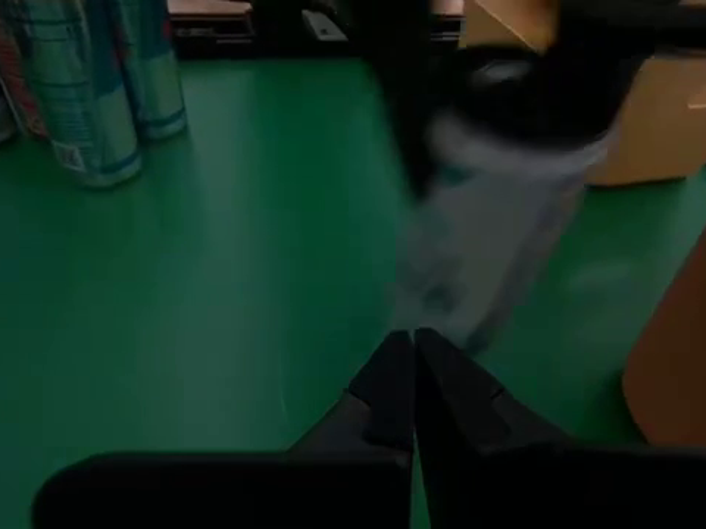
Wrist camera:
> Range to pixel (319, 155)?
37.9 cm
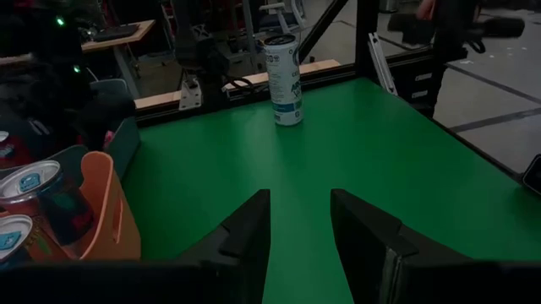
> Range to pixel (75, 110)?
36.3 cm
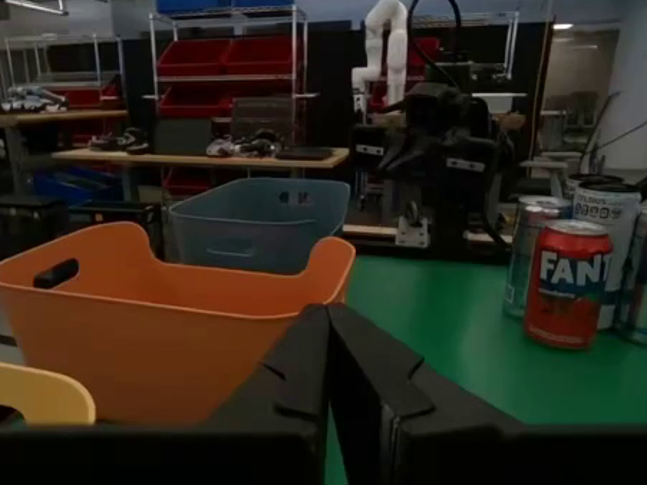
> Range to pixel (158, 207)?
254.3 cm
